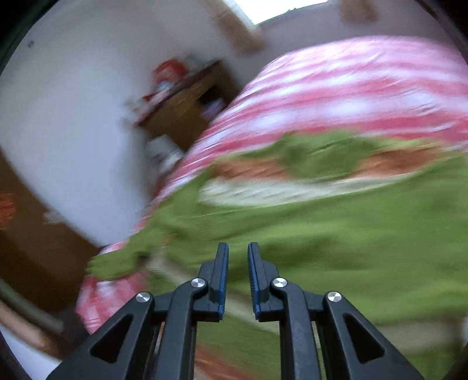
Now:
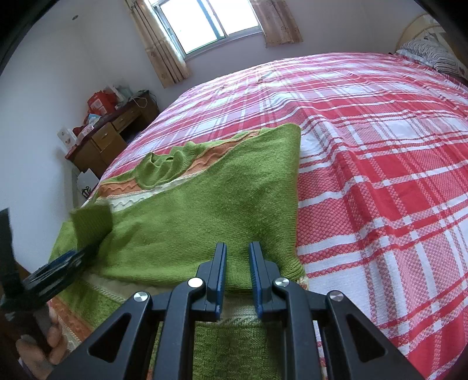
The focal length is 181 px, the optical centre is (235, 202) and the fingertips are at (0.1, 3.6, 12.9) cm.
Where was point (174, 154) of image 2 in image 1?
[329, 143]
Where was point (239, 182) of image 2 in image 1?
[450, 210]
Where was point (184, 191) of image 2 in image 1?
[376, 201]
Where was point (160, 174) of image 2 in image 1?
[318, 166]
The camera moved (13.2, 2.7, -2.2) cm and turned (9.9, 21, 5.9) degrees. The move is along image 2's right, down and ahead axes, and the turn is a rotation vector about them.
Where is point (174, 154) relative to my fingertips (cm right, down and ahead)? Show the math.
Same point in image 1: (329, 143)
Lens distortion: too large to triangulate
Estimated depth: about 26.2 cm
Right of the camera: about -9.4 cm
Down from the camera: about -7.5 cm
From the fingertips = (right, down, depth) - fingertips = (-9.4, -7.5, 26.2) - (0.1, 3.6, 12.9) = (-9.5, -11.1, 13.3) cm
Between the fingers? no
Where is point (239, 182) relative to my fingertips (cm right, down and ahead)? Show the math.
Same point in image 1: (450, 210)
Lens distortion: too large to triangulate
Estimated depth: about 15.5 cm
Right of the camera = (x - centre x) * depth / focal length = (239 - 235) * 15.5 / 181 = 0.3 cm
Down from the camera = (y - centre y) * depth / focal length = (182 - 202) * 15.5 / 181 = -1.7 cm
From the fingertips = (right, down, depth) - fingertips = (0.3, -1.7, 15.5) - (0.1, 3.6, 12.9) = (0.2, -5.3, 2.6) cm
Between the fingers? no
